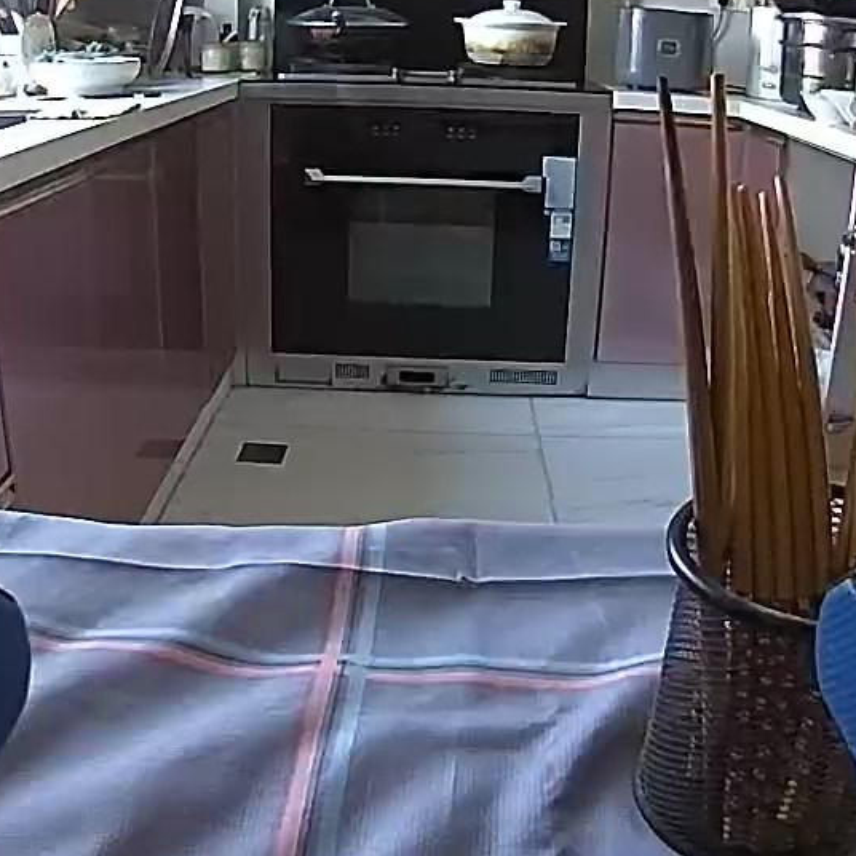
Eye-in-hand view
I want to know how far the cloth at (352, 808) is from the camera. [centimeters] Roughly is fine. Around 28 cm.
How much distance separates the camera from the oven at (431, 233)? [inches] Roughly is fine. Around 97 in.
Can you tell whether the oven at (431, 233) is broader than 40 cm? Yes.
